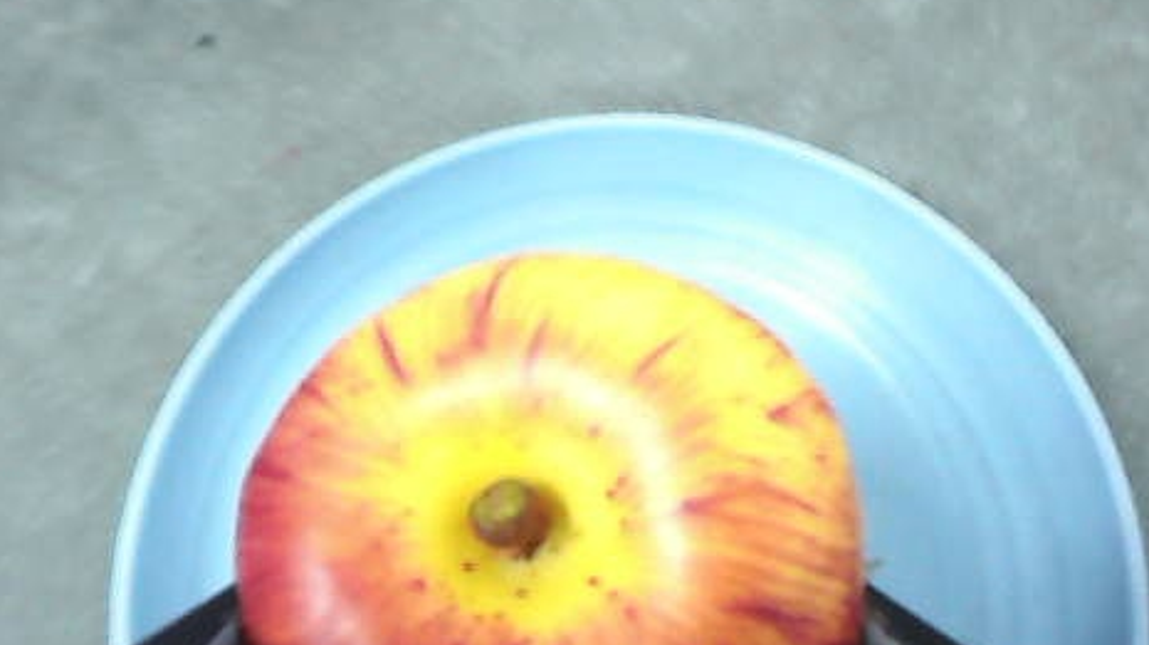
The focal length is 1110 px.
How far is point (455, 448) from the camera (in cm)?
10.6
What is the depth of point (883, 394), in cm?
25.2
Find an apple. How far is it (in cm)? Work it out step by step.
Position in the image: (552, 527)
Opposite edges: (238, 572), (863, 572)
Apparent size = 863 − 238 = 625 px
Actual size ≈ 6.0 cm
Distance from the camera = focal length × actual size ÷ apparent size = 1110 × 6.0 ÷ 625 = 10.7 cm
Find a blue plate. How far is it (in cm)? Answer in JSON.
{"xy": [997, 497], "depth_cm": 23.7}
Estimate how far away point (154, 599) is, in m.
0.229
